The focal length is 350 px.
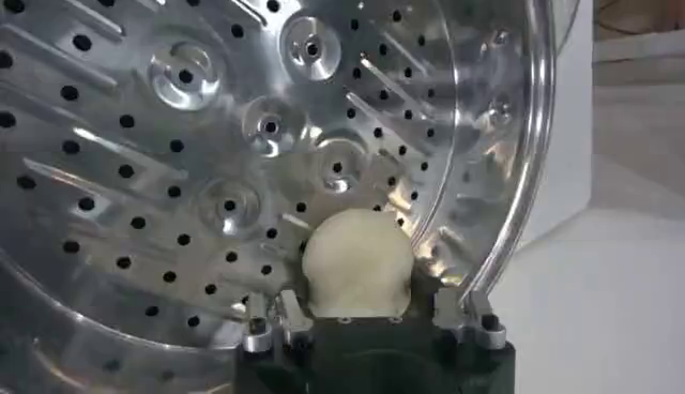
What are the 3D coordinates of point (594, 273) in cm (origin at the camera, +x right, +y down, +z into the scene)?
(35.6, 10.2, 49.2)

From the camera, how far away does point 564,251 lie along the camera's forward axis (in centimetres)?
55.1

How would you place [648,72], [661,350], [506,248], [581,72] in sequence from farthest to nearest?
[648,72] → [581,72] → [661,350] → [506,248]

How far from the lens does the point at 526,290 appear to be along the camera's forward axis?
0.501m

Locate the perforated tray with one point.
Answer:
(192, 161)

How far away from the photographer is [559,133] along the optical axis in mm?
556

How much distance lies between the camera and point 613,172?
2.309 feet

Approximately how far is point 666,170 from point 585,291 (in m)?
0.392

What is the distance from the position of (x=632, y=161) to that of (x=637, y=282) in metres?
0.400

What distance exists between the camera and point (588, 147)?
603mm

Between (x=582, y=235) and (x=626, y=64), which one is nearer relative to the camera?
(x=582, y=235)

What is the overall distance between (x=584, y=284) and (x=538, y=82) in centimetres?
40.1

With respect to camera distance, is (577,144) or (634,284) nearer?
(634,284)

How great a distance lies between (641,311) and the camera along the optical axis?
0.421 meters

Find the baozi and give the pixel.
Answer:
(356, 262)

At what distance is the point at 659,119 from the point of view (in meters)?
0.853

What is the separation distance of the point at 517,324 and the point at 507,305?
1.45 inches

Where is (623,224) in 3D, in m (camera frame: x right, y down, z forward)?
(0.458, 0.037, 0.567)

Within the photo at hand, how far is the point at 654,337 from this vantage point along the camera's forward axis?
1.269ft
